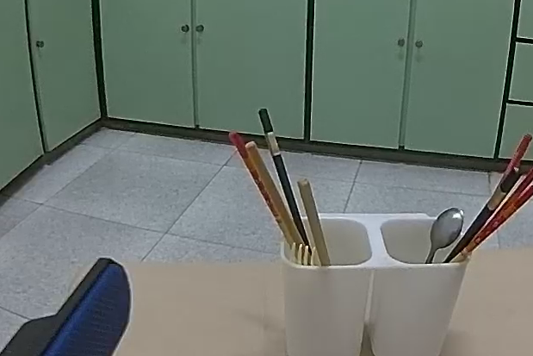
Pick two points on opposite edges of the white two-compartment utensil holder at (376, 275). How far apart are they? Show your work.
Physical span ≈ 14.0 cm
Edges: (284, 291), (460, 287)
Span in pixels = √((460 − 284)² + (291 − 287)²) = 176 px
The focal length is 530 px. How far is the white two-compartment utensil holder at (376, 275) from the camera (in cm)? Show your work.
Distance from the camera = focal length × physical span / span in pixels = 530 × 14.0 / 176 = 42.2 cm
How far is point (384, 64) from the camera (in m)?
1.897
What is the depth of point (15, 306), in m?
1.074
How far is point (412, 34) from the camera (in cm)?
184.1
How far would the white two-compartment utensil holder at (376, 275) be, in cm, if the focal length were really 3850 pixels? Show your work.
Distance from the camera = focal length × physical span / span in pixels = 3850 × 14.0 / 176 = 306.2 cm
